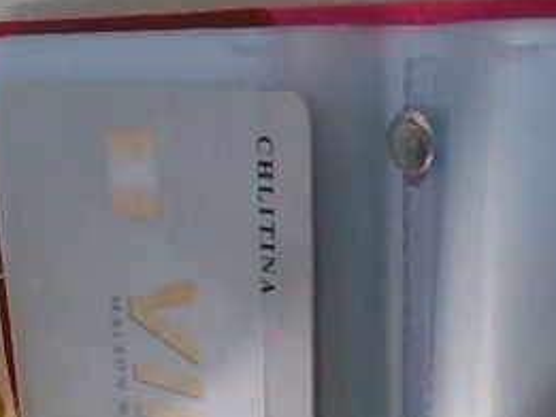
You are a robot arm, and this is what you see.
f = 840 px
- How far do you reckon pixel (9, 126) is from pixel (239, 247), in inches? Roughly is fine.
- They're about 2 in apart.
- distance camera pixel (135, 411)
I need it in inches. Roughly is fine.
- The depth is 5 in.
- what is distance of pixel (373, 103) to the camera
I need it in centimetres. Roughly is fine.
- Around 10 cm.
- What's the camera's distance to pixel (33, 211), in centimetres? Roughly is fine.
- Maybe 13 cm.
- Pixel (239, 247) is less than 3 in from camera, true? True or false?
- False
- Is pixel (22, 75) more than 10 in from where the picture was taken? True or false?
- False
